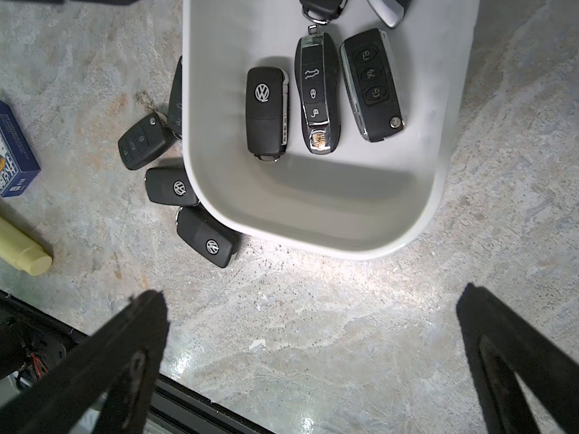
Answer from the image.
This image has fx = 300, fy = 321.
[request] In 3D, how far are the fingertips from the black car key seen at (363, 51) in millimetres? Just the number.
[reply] 169
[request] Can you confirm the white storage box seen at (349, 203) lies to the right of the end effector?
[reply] yes
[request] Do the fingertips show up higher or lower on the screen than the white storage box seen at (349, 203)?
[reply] lower
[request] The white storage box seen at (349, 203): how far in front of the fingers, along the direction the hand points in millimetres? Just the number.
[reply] 135
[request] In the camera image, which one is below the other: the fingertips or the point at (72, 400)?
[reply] the point at (72, 400)
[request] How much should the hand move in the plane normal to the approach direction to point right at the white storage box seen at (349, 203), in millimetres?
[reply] 31 to the right, then 31 down
